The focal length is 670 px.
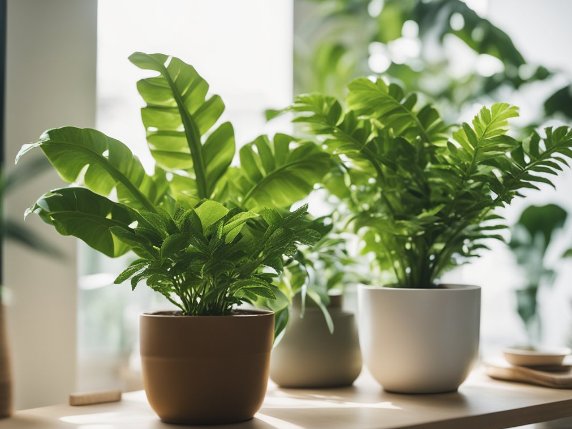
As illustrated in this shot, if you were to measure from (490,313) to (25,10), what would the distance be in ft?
6.11

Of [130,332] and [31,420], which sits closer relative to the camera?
[31,420]

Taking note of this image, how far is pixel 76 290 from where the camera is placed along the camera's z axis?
1380 mm

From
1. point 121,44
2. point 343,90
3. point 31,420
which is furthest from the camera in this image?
point 343,90

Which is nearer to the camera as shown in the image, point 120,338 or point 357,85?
point 357,85

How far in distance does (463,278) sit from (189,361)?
1.66 meters

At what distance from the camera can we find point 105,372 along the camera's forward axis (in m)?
1.56

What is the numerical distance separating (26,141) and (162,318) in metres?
0.60

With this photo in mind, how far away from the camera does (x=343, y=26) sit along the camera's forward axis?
1915 mm

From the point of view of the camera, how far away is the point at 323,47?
185 cm

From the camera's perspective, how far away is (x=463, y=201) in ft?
3.42

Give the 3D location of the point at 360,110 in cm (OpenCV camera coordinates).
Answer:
(12, -17, 108)

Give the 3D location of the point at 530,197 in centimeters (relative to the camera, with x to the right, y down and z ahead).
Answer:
(88, -6, 237)

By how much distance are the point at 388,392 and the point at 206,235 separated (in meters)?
0.45

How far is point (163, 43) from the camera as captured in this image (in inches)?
64.9

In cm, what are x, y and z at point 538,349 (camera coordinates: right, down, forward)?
(48, 26, 126)

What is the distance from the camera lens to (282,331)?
1.09 metres

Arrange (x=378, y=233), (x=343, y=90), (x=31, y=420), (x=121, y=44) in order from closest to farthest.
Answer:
1. (x=31, y=420)
2. (x=378, y=233)
3. (x=121, y=44)
4. (x=343, y=90)

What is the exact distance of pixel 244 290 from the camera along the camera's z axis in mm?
912

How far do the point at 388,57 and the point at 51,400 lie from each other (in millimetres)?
1426

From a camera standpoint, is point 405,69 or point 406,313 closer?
point 406,313

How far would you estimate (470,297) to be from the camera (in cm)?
107

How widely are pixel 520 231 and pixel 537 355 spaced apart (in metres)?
1.02
